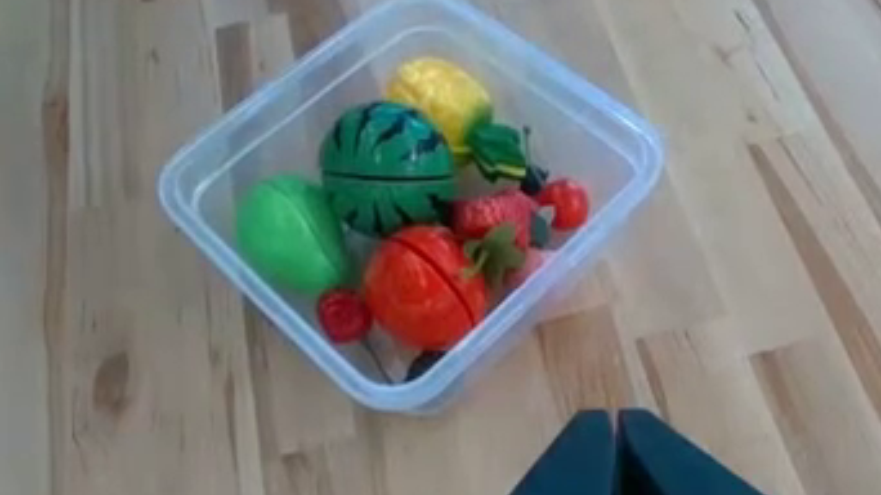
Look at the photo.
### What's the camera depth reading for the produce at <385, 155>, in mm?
365 millimetres

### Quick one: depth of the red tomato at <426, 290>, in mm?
350 millimetres

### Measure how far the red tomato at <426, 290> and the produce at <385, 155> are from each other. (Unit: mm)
63 millimetres

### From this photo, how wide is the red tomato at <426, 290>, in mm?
47 millimetres

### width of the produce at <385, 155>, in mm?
59 millimetres

